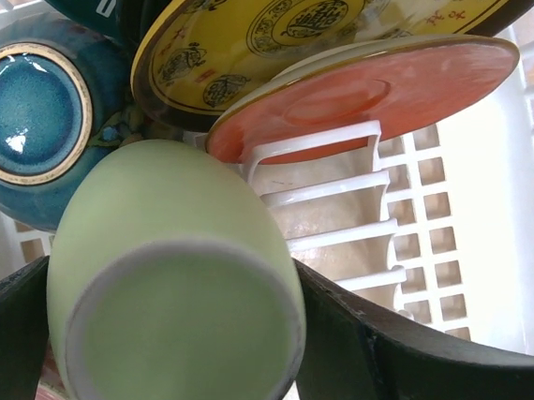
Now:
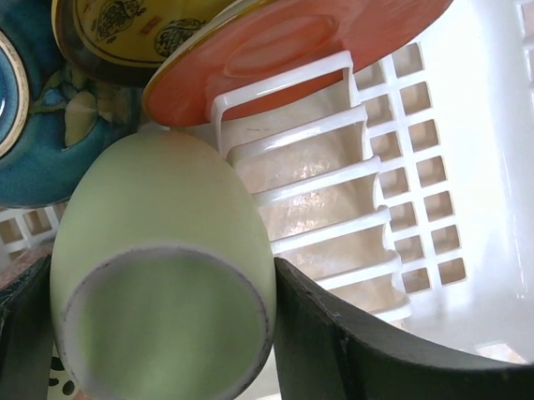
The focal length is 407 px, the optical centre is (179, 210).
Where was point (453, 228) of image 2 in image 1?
[461, 297]
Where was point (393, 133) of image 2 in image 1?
[409, 200]
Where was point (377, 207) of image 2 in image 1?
[390, 267]
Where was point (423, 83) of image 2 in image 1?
[439, 158]
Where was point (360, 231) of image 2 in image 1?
[371, 289]
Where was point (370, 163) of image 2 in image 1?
[387, 224]
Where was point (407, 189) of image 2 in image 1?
[418, 254]
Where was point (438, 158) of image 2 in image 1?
[450, 229]
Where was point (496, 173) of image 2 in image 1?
[504, 249]
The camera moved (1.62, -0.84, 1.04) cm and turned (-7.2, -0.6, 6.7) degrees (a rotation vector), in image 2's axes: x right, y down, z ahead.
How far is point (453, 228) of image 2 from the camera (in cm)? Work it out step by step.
Same point in image 1: (461, 297)
Lens distortion: small
Corrected for the turn = (461, 297) rotated by (7.2, 0.6, -6.7) degrees = (469, 212)
Disparity in x = 469 - 453 = 16 px
Pixels from centre = 469 - 179 = 290 px
Depth = (focal length · move right - pixels from centre · move ahead) / disparity = (407 · 1.62 - 290 · 1.04) / 16 = (659.34 - 301.6) / 16 = 357.74 / 16 = 22.4 cm
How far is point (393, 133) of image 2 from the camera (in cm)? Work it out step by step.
Same point in image 1: (409, 200)
Lens distortion: small
Corrected for the turn = (409, 200) rotated by (7.2, 0.6, -6.7) degrees = (412, 121)
Disparity in x = 412 - 393 = 19 px
Pixels from centre = 412 - 179 = 233 px
Depth = (focal length · move right - pixels from centre · move ahead) / disparity = (407 · 1.62 - 233 · 1.04) / 19 = (659.34 - 242.32) / 19 = 417.02 / 19 = 21.9 cm
